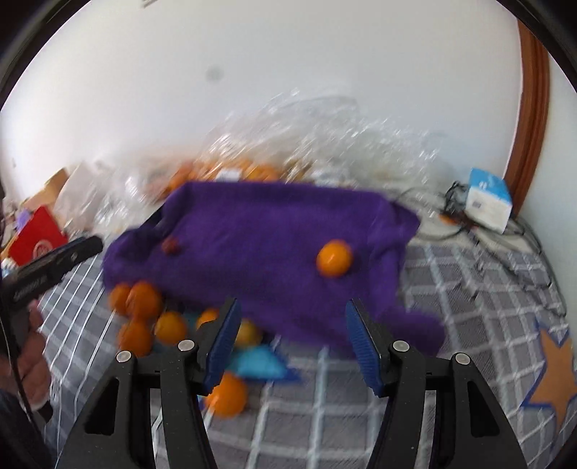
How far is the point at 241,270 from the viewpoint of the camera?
0.243m

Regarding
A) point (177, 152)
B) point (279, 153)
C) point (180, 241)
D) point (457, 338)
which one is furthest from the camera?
point (177, 152)

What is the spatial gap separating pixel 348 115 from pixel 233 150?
22.4 cm

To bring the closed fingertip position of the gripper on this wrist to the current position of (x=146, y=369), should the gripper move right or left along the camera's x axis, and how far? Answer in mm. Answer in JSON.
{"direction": "left", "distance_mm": 54}

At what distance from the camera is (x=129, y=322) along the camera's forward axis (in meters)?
0.170

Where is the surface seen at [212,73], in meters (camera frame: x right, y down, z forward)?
(-0.161, -0.347, 0.327)

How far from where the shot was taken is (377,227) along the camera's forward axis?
0.812 ft

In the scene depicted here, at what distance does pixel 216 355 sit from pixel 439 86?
49.9 centimetres

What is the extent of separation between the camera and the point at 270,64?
310mm

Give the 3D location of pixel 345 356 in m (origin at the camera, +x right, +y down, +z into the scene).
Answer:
(0.045, 0.093, 0.167)

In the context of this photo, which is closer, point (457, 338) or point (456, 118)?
point (457, 338)

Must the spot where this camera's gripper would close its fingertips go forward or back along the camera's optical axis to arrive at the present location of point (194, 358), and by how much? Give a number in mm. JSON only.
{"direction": "back", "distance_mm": 61}

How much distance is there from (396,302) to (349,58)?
39.7 centimetres

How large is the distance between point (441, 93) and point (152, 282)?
0.547 meters

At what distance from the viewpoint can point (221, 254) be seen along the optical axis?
0.863 ft

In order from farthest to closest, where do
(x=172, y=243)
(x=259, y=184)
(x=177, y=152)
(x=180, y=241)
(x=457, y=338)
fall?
(x=177, y=152) > (x=259, y=184) > (x=180, y=241) > (x=172, y=243) > (x=457, y=338)

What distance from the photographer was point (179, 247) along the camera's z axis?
269mm

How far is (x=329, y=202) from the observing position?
0.306 meters

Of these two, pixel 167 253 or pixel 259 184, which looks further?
pixel 259 184

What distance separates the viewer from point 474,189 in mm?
267

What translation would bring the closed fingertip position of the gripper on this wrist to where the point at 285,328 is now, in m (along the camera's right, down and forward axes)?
(-0.007, 0.030, 0.042)

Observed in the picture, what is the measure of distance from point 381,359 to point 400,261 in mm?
157

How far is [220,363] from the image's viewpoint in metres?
0.074

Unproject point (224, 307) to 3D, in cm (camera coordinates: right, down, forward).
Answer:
(-3.1, 2.8, 9.6)

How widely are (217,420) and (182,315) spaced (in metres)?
0.114

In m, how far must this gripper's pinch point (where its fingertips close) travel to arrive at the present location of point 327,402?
0.089
